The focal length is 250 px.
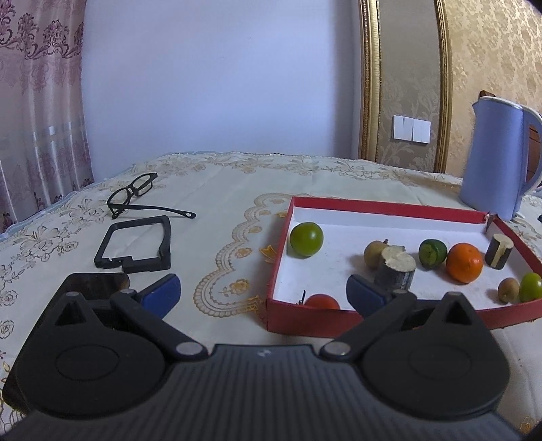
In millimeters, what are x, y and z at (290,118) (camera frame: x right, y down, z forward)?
(102, -368, 921)

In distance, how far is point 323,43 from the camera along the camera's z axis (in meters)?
0.79

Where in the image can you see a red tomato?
(322, 301)

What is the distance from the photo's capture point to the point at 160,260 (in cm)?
24.2

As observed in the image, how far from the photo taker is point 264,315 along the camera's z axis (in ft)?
0.60

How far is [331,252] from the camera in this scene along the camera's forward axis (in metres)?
0.26

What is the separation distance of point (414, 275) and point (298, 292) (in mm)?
123

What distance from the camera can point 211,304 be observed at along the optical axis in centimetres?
19.8

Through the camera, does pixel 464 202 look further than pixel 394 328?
Yes

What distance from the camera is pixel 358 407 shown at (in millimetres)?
39

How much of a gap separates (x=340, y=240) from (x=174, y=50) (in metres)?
0.98

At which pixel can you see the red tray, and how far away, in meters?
(373,205), 0.304 meters

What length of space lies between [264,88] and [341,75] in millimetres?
306

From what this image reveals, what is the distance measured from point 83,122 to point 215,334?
1.25m

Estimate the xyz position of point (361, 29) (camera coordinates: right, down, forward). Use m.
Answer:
(0.350, -0.664, 0.678)

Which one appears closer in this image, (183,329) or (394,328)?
(394,328)

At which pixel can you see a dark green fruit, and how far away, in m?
[433, 253], 0.217 m

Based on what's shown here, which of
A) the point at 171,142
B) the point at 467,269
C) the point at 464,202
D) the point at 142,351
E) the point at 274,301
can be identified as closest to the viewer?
the point at 142,351

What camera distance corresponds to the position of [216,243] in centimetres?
28.7

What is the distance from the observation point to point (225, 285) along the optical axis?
0.22m
